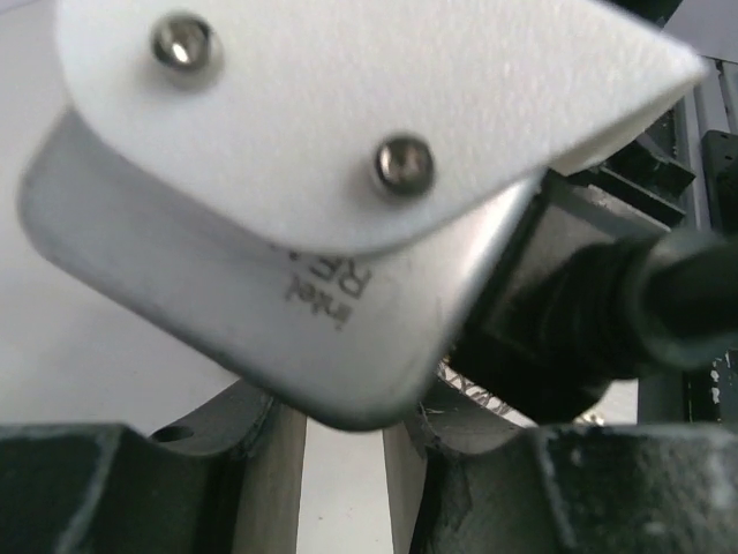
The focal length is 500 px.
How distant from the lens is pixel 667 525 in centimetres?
3.0

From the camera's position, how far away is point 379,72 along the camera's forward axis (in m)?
0.042

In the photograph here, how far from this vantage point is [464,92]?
43 mm

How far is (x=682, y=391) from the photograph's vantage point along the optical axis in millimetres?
304

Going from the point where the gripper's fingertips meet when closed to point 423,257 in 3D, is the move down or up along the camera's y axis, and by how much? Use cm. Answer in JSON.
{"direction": "up", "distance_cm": 2.0}

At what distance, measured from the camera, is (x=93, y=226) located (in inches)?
1.67

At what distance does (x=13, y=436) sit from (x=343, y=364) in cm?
2.6

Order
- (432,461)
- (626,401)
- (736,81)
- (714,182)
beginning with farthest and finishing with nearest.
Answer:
1. (736,81)
2. (714,182)
3. (626,401)
4. (432,461)

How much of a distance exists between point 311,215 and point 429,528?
0.043 metres

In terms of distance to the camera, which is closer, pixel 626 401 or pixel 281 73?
pixel 281 73

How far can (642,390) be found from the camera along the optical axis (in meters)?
0.298

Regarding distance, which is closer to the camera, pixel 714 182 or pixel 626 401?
pixel 626 401

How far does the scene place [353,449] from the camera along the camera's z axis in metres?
0.246

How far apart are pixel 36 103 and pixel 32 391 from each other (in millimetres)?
310

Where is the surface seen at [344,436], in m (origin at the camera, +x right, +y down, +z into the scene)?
(-0.013, 0.080, 0.249)

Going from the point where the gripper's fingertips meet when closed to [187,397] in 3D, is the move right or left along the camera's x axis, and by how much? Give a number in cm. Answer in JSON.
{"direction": "left", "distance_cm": 8.7}

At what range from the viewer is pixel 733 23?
1.957 feet

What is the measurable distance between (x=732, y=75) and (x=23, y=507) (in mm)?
768

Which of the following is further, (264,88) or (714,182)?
(714,182)

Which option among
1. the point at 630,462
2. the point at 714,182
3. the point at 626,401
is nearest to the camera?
the point at 630,462

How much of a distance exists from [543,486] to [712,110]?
2.101 feet

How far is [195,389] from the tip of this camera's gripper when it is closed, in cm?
14.4

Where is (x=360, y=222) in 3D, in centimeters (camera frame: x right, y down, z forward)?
(-0.1, -0.5, 4.2)

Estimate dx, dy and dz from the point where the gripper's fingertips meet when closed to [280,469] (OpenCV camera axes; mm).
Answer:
(-7, 15, -64)

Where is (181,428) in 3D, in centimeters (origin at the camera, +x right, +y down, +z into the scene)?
(-2.9, 2.3, 7.4)

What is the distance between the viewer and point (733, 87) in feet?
1.889

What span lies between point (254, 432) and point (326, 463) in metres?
0.180
